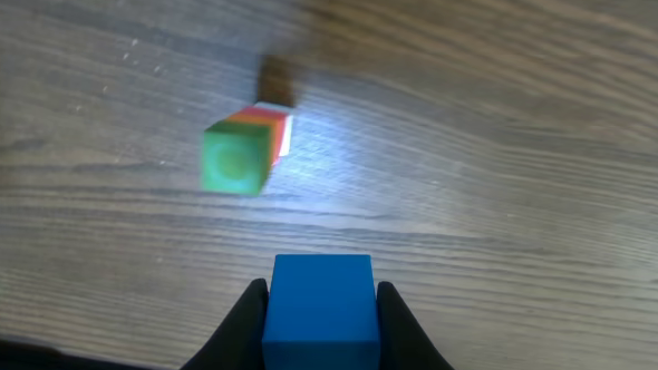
How far off is the surface at (512,193) from whoever took this picture?
~10.7 in
Distance of the surface at (455,166) from the lens?
~10.4 in
Determine the distance from the surface at (286,95) to the surface at (455,166).
~5.1 in
Estimate depth: the surface at (286,95).
~9.7 in
Now determine: the surface at (32,309) or the surface at (112,68), which is farther from the camera?
the surface at (32,309)
dist the surface at (32,309) to the surface at (112,68)?
~9.0 in
